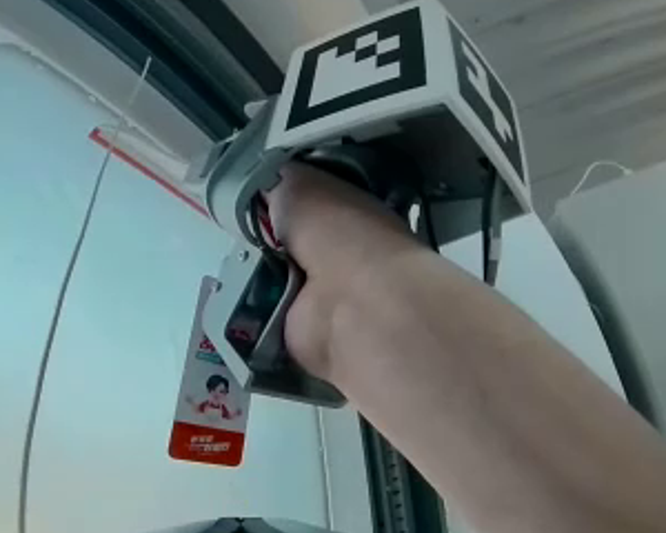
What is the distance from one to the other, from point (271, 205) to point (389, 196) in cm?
5.3

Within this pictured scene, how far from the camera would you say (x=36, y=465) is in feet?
0.323

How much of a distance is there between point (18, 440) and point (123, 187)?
8.56 inches

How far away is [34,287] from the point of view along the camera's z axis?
0.143 metres

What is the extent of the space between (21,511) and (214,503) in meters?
0.137

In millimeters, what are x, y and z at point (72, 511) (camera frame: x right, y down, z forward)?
(-123, 117, 101)

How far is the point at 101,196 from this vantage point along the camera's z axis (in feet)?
0.737

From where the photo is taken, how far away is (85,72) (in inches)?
9.77

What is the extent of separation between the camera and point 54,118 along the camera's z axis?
0.695 feet

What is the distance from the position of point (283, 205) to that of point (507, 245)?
0.459 meters

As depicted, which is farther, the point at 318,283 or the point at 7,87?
the point at 7,87

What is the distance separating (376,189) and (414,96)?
56mm

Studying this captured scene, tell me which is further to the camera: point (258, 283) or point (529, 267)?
point (529, 267)

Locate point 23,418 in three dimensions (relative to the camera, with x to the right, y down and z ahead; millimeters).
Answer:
(-146, 66, 104)

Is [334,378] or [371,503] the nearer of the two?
[334,378]

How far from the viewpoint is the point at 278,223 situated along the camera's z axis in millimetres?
138

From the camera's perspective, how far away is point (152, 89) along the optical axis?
0.823ft

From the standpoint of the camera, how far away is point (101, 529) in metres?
0.109

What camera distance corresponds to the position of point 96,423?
14.0 centimetres

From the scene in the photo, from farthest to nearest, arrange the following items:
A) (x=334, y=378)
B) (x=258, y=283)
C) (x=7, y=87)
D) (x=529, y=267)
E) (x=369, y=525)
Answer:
(x=529, y=267)
(x=369, y=525)
(x=7, y=87)
(x=258, y=283)
(x=334, y=378)

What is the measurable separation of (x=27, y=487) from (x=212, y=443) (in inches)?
3.77

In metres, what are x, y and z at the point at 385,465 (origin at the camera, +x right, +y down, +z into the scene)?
(0.068, 0.213, 0.339)

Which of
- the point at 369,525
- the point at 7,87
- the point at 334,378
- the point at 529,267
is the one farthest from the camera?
the point at 529,267
